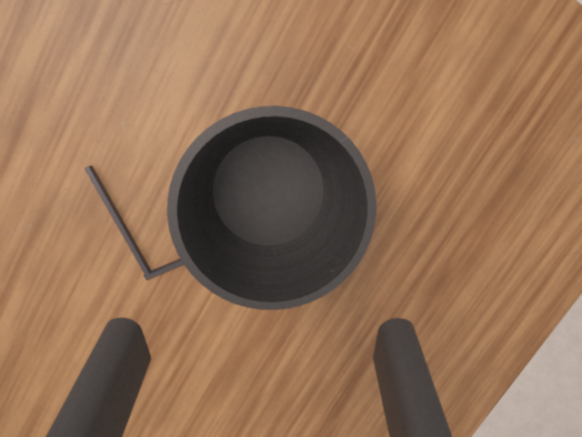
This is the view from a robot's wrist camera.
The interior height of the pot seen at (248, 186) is 7 centimetres.
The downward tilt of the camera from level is 75°.
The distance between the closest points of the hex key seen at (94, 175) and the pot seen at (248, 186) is 3 centimetres.
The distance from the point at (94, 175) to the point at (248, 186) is 10 centimetres.
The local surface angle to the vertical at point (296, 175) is 90°.
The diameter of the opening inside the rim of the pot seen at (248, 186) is 10 centimetres.
